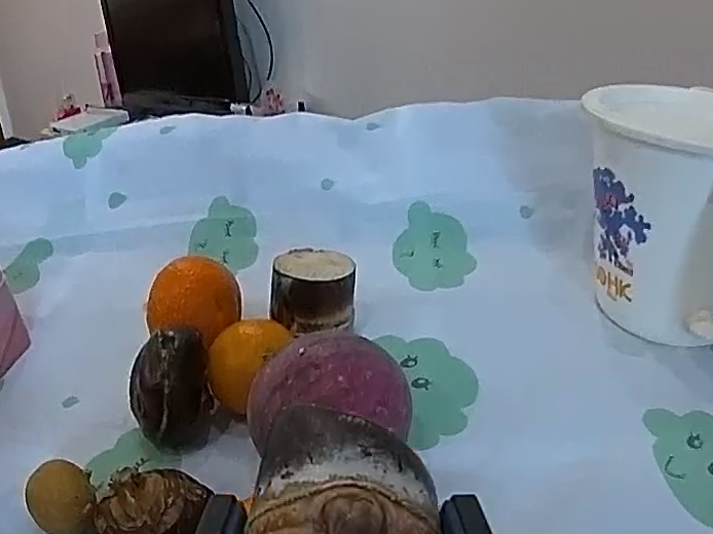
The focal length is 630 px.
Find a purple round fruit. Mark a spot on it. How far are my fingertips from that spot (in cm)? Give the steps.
Where the fingertips would meet: at (345, 524), depth ≈ 12.9 cm
Purple round fruit: at (339, 372), depth ≈ 18.5 cm
Ahead = object depth - fingertip depth = 18.5 - 12.9 = 5.6 cm
Right of the fingertips ≈ -0.1 cm
Down from the fingertips ≈ -3.0 cm
Total distance = √(ahead² + right² + down²) = √(5.6² + (-0.1)² + (-3.0)²) = 6.4 cm
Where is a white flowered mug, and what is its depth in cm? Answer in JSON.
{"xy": [687, 163], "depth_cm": 19.8}
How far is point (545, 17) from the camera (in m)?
1.11
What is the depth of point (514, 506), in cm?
19.1
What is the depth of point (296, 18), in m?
1.58
